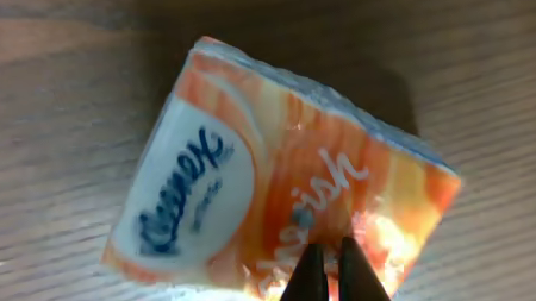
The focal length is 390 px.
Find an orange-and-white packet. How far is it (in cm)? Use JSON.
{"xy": [275, 171], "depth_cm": 8.7}
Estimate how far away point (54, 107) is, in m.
0.102
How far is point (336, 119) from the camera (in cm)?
8.8
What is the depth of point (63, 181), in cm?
10.6
